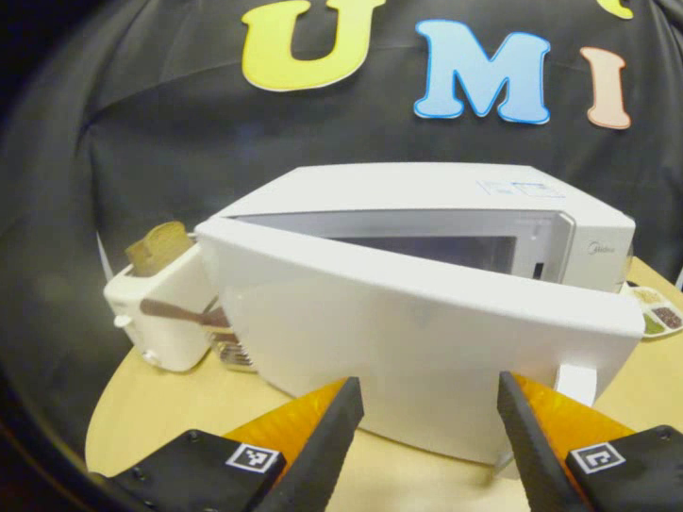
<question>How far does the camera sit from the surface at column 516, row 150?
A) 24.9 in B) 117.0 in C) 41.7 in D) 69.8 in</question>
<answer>A</answer>
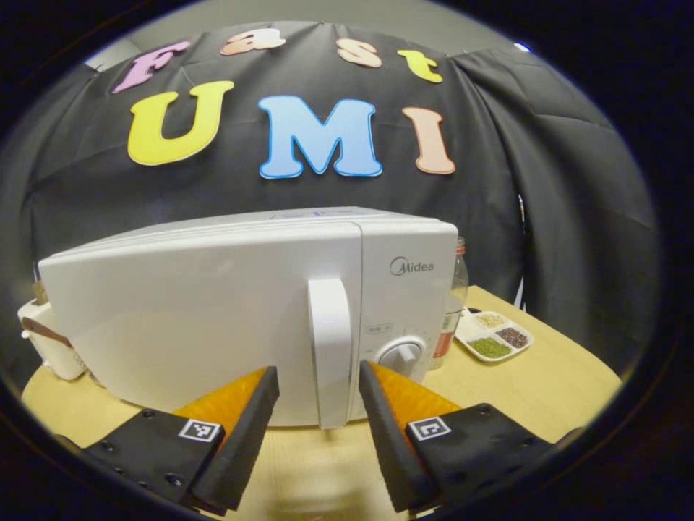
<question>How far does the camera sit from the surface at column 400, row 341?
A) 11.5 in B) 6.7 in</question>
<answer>B</answer>
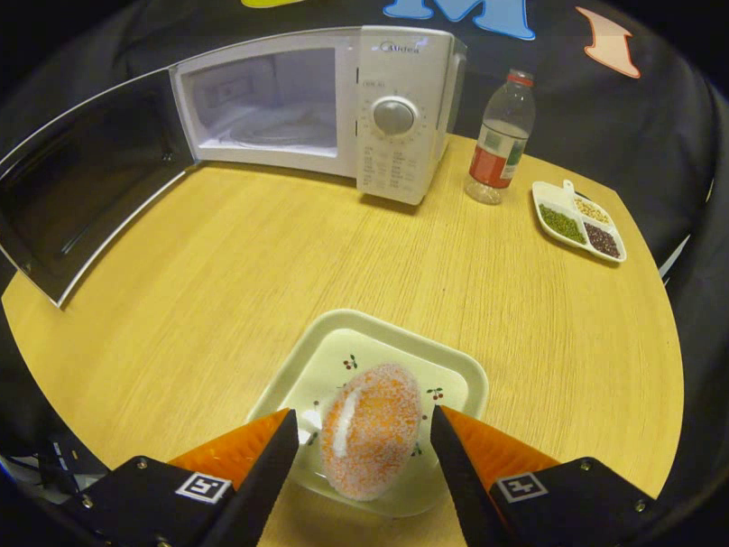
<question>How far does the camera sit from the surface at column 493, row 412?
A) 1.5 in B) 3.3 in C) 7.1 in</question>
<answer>C</answer>
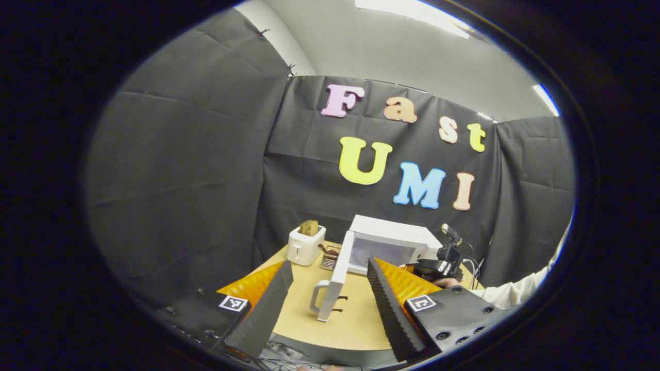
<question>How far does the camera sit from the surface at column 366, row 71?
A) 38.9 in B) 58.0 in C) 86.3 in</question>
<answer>C</answer>
